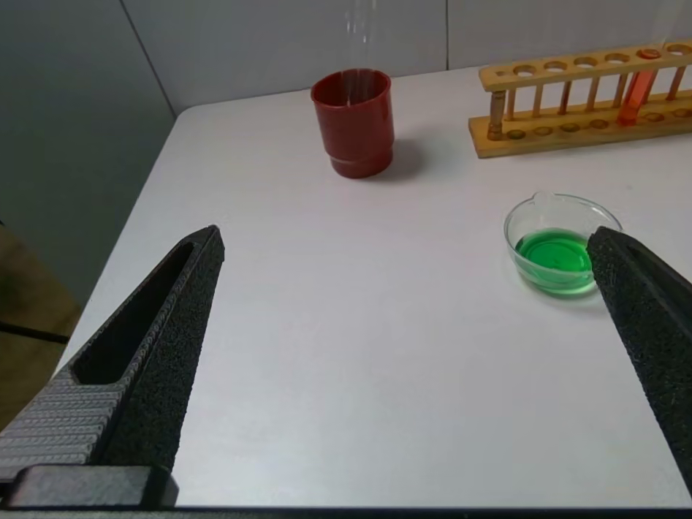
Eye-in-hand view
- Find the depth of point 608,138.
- 481 millimetres.
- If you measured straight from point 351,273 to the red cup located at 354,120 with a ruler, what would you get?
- 152 millimetres.
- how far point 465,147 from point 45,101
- 616 millimetres.
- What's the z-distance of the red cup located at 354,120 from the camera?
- 458 millimetres.
